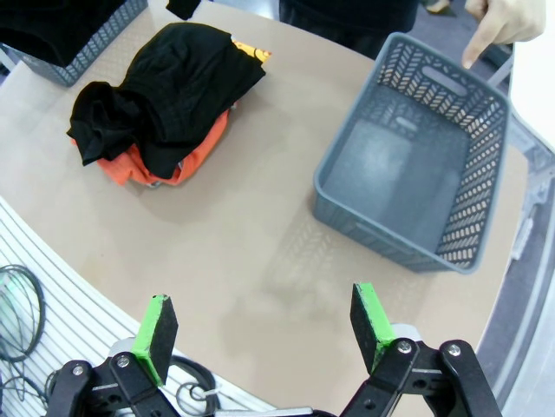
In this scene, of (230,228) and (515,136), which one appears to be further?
(515,136)

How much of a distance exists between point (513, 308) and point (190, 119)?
1.709 meters

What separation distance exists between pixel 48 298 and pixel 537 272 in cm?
209.4

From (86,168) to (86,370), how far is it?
50.1 cm

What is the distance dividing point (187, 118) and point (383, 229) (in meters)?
0.293

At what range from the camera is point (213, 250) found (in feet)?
1.464

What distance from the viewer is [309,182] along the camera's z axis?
47.2 centimetres

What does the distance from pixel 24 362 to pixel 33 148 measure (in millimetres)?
496

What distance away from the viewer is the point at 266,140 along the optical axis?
0.489 m

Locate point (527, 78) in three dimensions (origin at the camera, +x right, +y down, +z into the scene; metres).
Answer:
(0.632, -0.349, 0.560)

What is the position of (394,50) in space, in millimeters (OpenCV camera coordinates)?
(183, -261, 428)

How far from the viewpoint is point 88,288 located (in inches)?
22.04

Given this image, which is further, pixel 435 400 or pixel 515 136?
pixel 515 136

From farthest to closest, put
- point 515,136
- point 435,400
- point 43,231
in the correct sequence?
point 515,136, point 43,231, point 435,400

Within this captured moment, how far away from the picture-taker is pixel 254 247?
44.8 cm

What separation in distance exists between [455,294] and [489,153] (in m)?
0.223

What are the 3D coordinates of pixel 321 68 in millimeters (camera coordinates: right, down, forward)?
(79, -269, 527)

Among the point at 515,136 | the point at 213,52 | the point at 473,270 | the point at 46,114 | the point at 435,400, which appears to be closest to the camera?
the point at 435,400

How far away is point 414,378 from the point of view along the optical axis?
0.088 meters

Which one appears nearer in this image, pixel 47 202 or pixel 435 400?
pixel 435 400

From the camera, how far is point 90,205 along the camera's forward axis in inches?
18.17

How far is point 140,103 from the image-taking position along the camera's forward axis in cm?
41.2

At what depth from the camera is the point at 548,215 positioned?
1384mm
